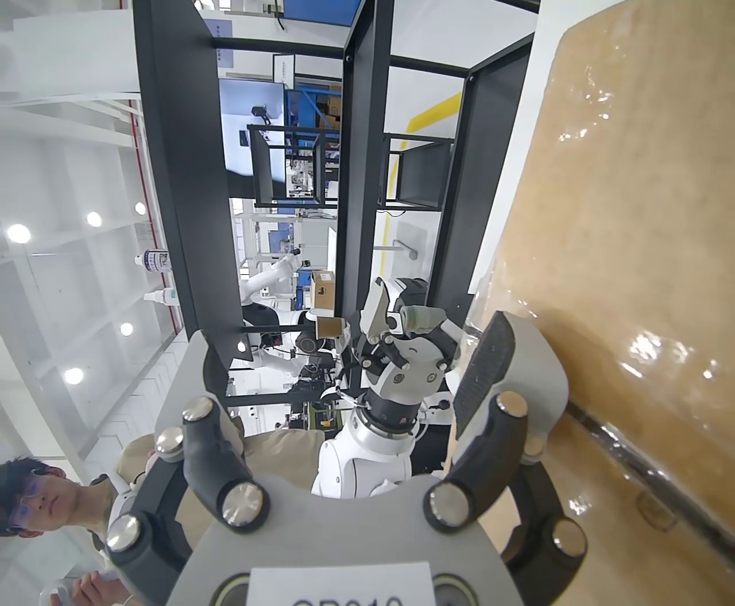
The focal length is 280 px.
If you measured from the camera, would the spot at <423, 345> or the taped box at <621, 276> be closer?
taped box at <621, 276>
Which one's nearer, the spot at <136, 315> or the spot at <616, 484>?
spot at <616, 484>
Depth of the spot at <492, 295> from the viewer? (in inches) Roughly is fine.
5
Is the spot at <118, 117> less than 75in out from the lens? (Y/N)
N
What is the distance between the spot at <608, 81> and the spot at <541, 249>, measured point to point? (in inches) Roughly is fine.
2
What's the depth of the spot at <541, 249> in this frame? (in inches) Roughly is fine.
4
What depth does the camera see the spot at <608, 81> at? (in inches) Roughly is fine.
3
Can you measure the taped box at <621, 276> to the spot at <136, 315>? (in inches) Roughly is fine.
236
